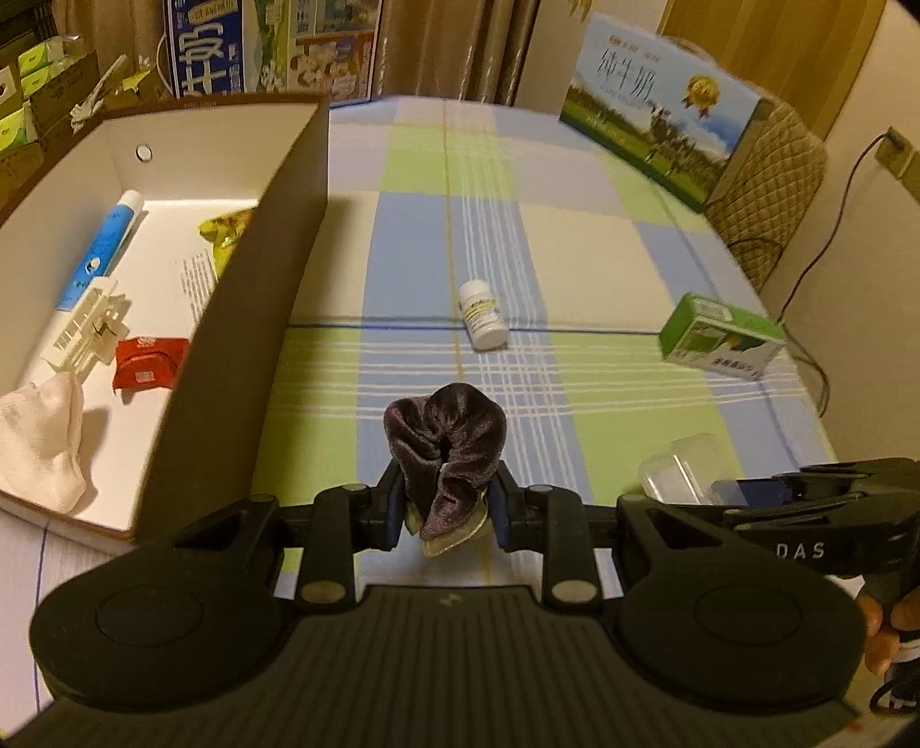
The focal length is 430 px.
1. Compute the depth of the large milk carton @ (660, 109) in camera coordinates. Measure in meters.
The large milk carton @ (660, 109) sits about 0.455 meters away.
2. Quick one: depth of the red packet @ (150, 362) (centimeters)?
It's 23.1 centimeters away.
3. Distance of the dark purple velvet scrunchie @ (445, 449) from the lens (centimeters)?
Roughly 12.7 centimeters.
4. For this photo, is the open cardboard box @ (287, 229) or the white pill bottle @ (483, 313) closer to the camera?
The open cardboard box sits closer.
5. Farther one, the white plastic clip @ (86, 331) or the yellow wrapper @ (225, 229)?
The yellow wrapper is further.
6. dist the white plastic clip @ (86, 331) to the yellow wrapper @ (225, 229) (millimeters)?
Roughly 144 millimeters.
